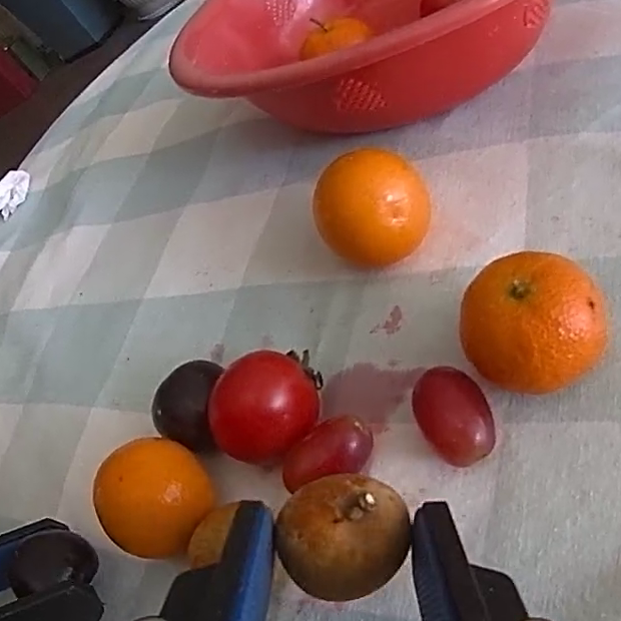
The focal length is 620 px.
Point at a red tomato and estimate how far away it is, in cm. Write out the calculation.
Pixel: (267, 395)
Edge pixels: (218, 446), (304, 365)
Size in the image = sqrt((304 - 218)^2 + (446 - 365)^2) = 118 px
Real size: about 3.4 cm
Distance from the camera = focal length * real size / size in the image = 620 * 3.4 / 118 = 17.9 cm
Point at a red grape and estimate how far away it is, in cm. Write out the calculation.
Pixel: (451, 409)
Edge pixels: (431, 369), (476, 461)
Size in the image = sqrt((476 - 431)^2 + (461 - 369)^2) = 102 px
Real size: about 2.7 cm
Distance from the camera = focal length * real size / size in the image = 620 * 2.7 / 102 = 16.4 cm
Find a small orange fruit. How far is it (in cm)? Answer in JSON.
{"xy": [150, 485], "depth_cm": 15.9}
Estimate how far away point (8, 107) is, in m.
2.414
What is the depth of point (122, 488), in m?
0.158
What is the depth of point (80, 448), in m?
0.227
